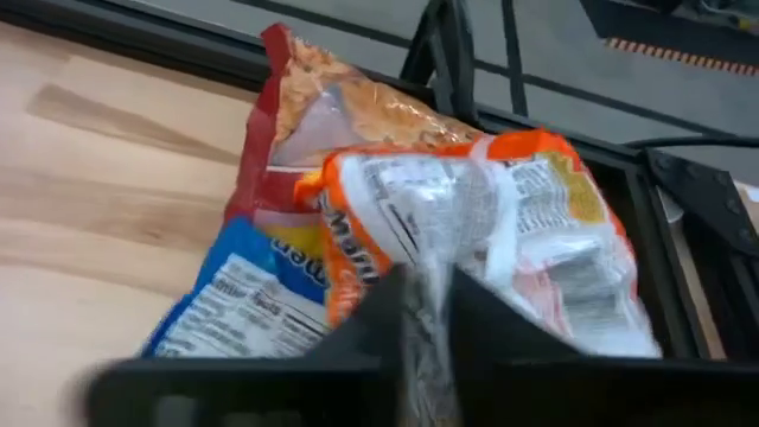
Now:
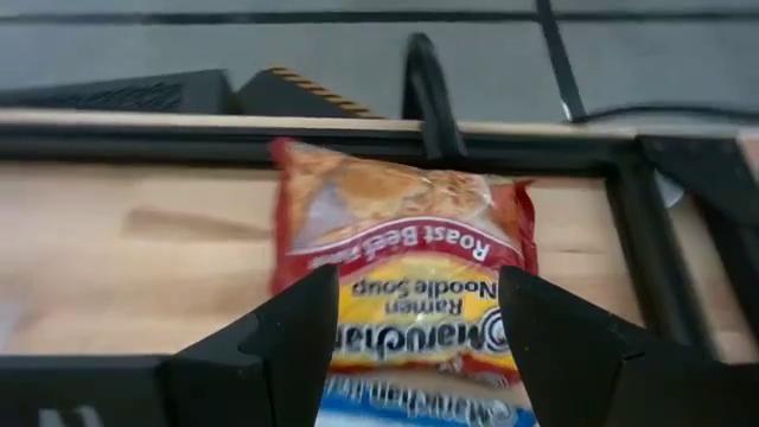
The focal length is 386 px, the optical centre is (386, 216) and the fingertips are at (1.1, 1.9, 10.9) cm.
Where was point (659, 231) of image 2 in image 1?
[660, 241]
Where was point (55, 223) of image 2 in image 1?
out of view
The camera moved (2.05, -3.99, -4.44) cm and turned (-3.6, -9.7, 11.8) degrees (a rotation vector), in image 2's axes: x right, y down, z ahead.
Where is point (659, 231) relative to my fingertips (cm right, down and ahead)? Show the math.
Same point in image 1: (660, 241)
Lens distortion: small
With the camera's turn undone = (660, 241) rotated by (3.6, 9.7, -11.8) degrees = (770, 146)
Shift in x = 770 - 659 = 111 px
Pixels from centre = 770 - 386 = 384 px
Depth = (focal length * move right - pixels from centre * move ahead) / shift = (386 * 2.05 - 384 * (-4.44)) / 111 = (791.3 - (-1704.96)) / 111 = 2496.26 / 111 = 22.5 cm
Right of the camera ≈ 16.2 cm
Down from the camera ≈ 0.9 cm
From the fingertips = (right, down, depth) - fingertips = (16.2, 0.9, 22.5) - (1.1, 1.9, 10.9) = (15.1, -1.0, 11.6) cm
Would closing now pinch that exact spot? no
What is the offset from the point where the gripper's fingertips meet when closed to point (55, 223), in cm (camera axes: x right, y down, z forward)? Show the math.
Same point in image 1: out of view, so can't triangulate
Depth by eye ≈ 24.6 cm
Right of the camera ≈ -21.4 cm
Down from the camera ≈ 0.5 cm
From the fingertips = (right, down, depth) - fingertips = (-21.4, 0.5, 24.6) - (1.1, 1.9, 10.9) = (-22.5, -1.4, 13.7) cm
Would closing now pinch that exact spot? no
